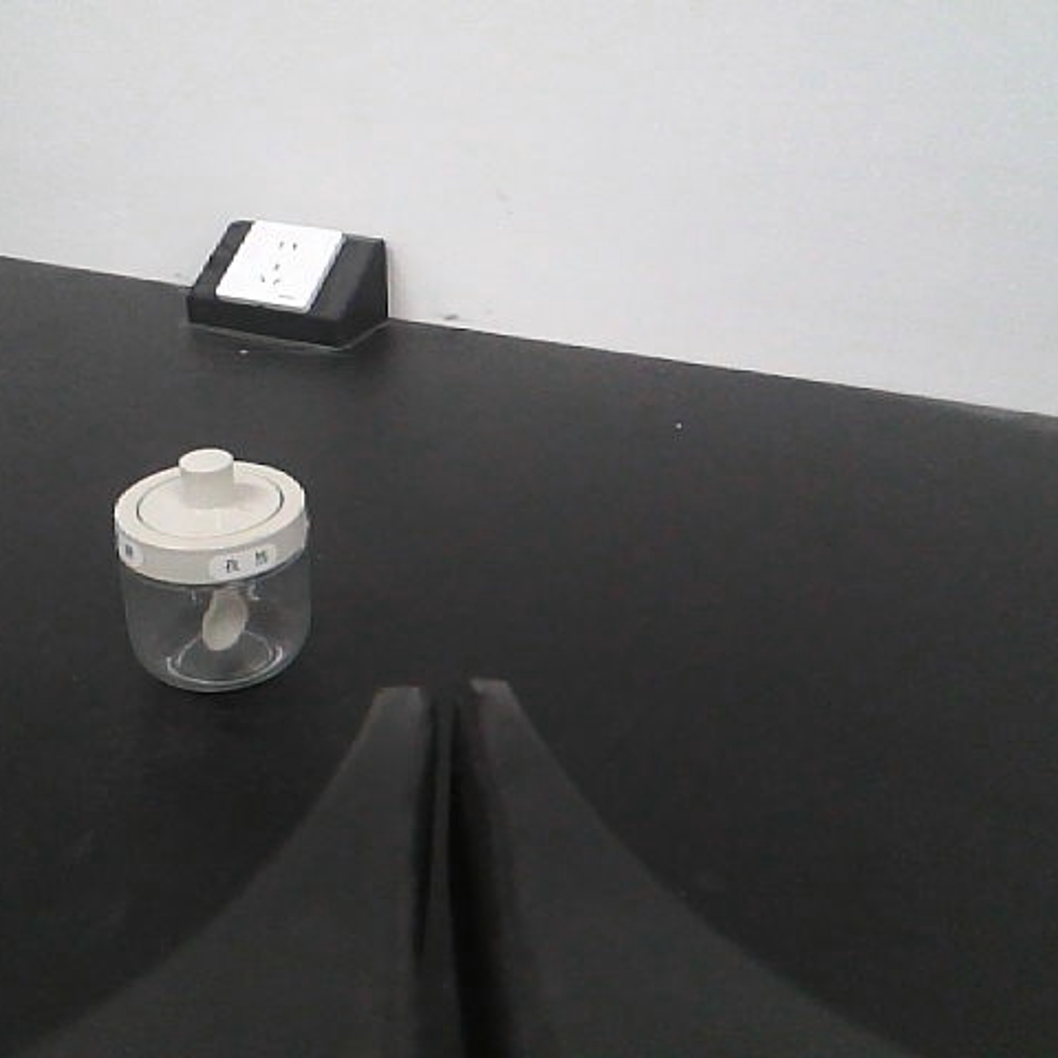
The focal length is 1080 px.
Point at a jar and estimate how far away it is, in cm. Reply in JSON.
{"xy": [210, 530], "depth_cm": 44.0}
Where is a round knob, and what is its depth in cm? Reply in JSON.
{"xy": [206, 472], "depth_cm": 44.5}
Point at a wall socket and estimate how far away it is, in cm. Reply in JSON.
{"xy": [278, 270], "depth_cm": 89.1}
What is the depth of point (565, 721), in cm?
46.1
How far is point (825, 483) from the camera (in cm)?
66.5
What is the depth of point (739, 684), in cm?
48.6
